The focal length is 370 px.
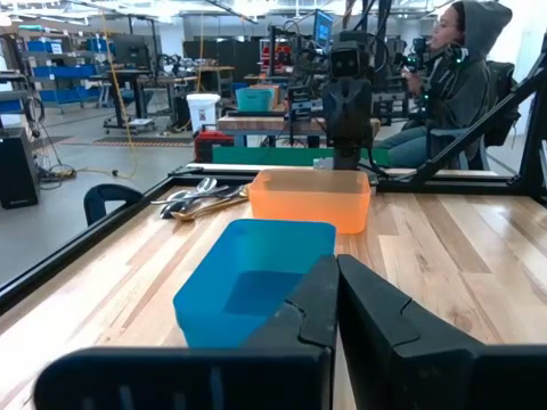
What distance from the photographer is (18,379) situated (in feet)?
1.06

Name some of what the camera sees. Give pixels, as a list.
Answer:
- person (456,68)

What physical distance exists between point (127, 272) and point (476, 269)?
0.45 metres

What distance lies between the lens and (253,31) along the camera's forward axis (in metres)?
4.87

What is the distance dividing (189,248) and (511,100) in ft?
2.02

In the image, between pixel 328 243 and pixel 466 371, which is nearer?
pixel 466 371

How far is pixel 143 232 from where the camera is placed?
0.60m

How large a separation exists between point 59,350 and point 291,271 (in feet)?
0.82

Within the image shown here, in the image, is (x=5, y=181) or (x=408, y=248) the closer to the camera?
(x=408, y=248)

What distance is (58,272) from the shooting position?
48.9 centimetres

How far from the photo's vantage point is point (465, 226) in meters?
0.57

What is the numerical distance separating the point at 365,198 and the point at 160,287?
0.30m

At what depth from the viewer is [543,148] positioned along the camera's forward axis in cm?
64.5

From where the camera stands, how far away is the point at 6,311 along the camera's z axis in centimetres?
41.6

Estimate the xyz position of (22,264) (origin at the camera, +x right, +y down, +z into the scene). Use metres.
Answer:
(-1.508, 0.362, 2.336)

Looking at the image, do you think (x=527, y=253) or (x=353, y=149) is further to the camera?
(x=353, y=149)

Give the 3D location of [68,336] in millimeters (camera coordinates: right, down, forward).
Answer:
(-197, 128, 371)

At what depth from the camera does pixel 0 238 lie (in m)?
2.70
